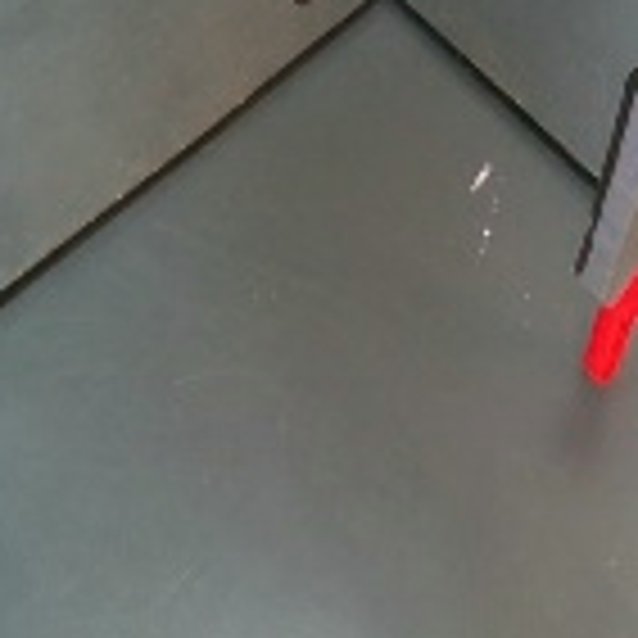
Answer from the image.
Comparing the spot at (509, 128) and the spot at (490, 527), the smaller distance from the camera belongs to the spot at (490, 527).
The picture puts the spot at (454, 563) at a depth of 28.7 centimeters.
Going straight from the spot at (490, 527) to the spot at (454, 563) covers 1.9 centimeters.
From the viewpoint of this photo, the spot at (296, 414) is 32.1 centimeters away.
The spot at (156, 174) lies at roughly 38.5 centimeters from the camera.
